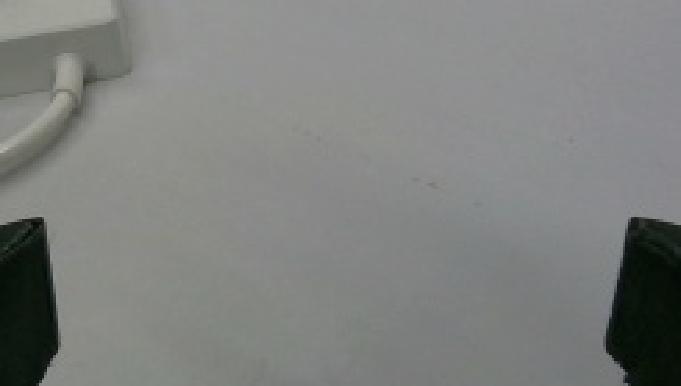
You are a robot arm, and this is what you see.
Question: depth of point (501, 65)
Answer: 23.8cm

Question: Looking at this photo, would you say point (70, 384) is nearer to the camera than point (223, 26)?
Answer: yes

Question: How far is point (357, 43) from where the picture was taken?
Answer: 24.6cm

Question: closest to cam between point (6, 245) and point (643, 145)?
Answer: point (6, 245)

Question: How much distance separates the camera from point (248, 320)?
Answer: 15.6cm

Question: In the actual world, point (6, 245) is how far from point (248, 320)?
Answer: 8.7cm

